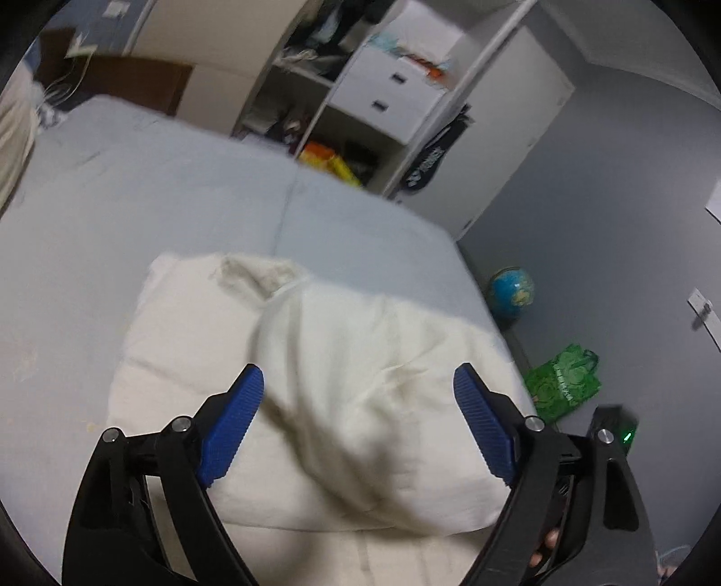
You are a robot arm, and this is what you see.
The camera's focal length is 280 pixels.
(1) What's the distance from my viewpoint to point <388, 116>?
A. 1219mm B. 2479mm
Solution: A
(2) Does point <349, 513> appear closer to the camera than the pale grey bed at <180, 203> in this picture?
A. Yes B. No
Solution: A
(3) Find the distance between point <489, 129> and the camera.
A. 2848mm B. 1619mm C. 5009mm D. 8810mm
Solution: B
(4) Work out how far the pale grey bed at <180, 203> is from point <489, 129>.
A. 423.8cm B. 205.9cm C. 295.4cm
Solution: B
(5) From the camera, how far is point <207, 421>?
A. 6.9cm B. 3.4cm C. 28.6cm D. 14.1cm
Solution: A
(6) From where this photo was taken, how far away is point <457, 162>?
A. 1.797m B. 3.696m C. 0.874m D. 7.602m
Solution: A
